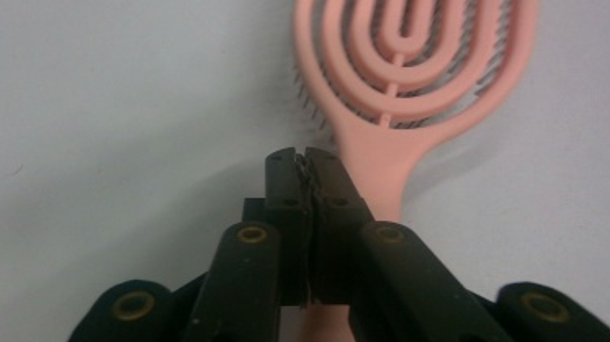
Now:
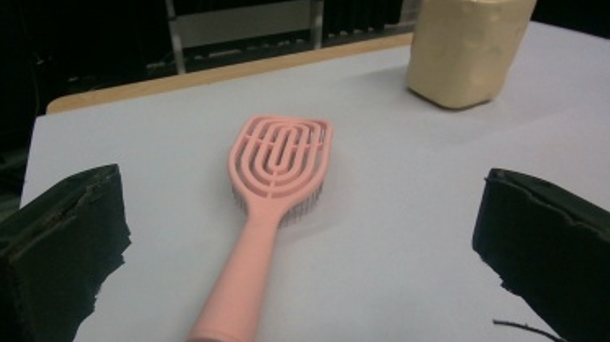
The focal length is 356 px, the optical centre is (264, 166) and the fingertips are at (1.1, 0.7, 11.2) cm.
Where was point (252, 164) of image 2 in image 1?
[348, 30]
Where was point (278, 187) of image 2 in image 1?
[407, 99]
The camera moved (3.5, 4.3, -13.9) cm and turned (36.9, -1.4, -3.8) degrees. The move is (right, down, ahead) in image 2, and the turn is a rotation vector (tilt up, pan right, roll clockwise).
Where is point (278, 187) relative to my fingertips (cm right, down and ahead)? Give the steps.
Same point in image 1: (407, 99)
Lens distortion: small
Corrected for the turn = (407, 99) rotated by (-36.9, 1.4, 3.8) degrees = (429, 354)
Disparity in y = 354 - 187 = 167 px
Pixels from centre = 354 - 166 = 188 px
Depth = (focal length * move down - pixels from centre * move ahead) / disparity = (356 * 4.3 - 188 * (-13.9)) / 167 = (1530.8 - (-2613.2)) / 167 = 4144 / 167 = 24.8 cm
Right of the camera = (x - centre x) * depth / focal length = (278 - 264) * 24.8 / 356 = 1.0 cm
Down from the camera = (y - centre y) * depth / focal length = (187 - 166) * 24.8 / 356 = 1.5 cm
Offset = (right, down, depth) - fingertips = (1.0, 1.5, 24.8) - (1.1, 0.7, 11.2) = (-0.1, 0.8, 13.6) cm
Between the fingers? no
